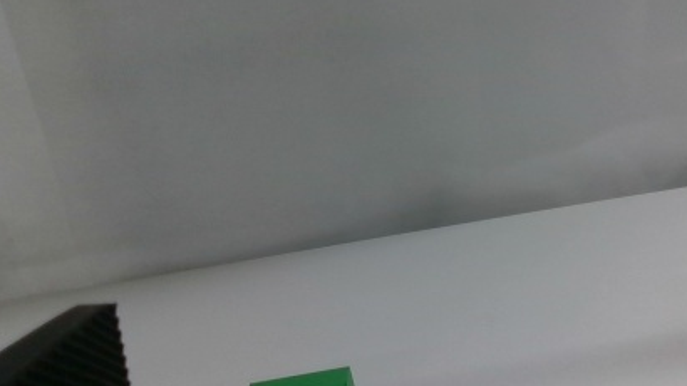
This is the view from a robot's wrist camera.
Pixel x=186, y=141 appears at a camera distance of 0.591 m.
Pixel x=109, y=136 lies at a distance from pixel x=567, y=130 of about 0.356 m.
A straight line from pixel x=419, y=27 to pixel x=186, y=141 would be 0.198 m long.
